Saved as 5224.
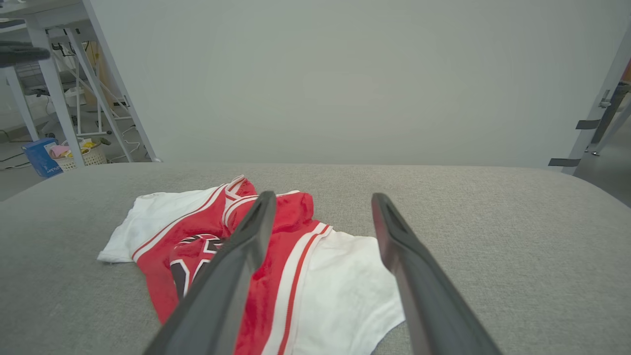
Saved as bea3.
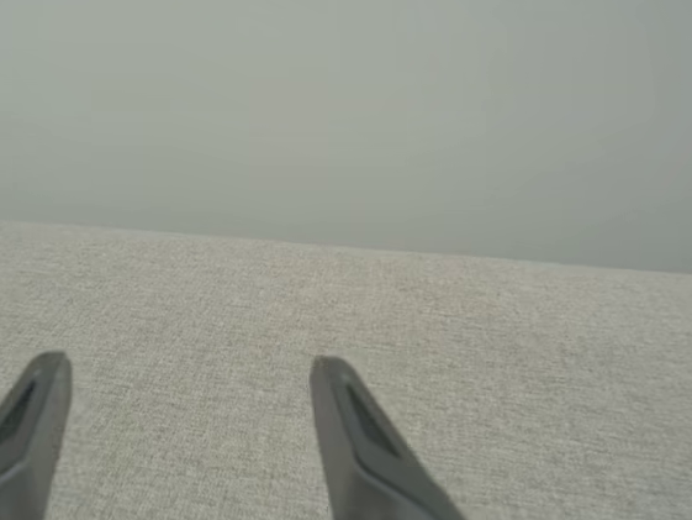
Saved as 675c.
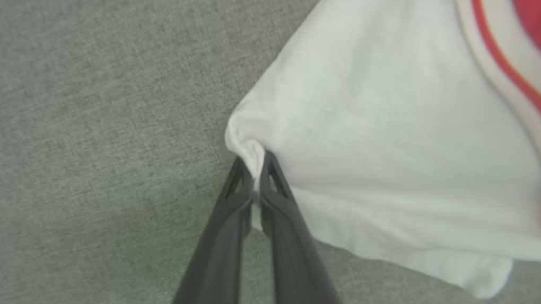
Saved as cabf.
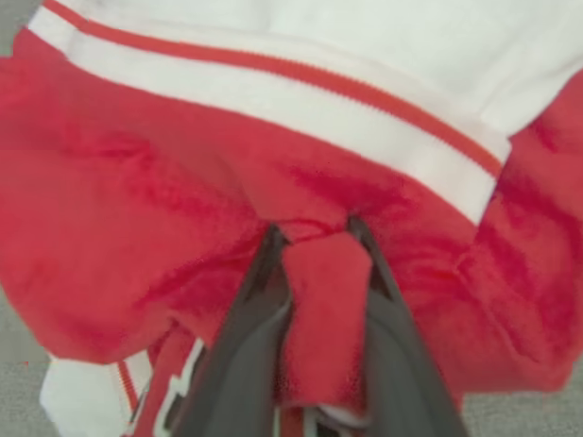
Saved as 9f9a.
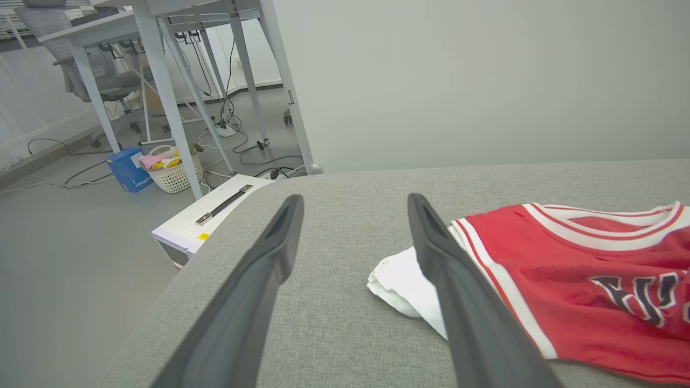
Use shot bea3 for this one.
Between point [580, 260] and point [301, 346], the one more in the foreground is point [301, 346].
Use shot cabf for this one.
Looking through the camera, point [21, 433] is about 21.4 cm away.
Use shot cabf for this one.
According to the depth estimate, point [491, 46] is 10.0 cm from the camera.
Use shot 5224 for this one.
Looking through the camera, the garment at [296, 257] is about 19.6 cm away.
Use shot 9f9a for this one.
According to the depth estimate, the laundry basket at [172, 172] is 119.4 cm from the camera.
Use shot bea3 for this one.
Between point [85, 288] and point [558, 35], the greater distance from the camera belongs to point [558, 35].
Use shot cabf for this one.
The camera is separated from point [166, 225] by 12.7 cm.
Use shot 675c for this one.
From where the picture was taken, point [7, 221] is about 9.9 cm away.
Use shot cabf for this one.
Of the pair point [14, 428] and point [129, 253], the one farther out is point [14, 428].
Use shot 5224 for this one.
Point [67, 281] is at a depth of 24.3 cm.
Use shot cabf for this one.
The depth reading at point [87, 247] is 13.3 cm.
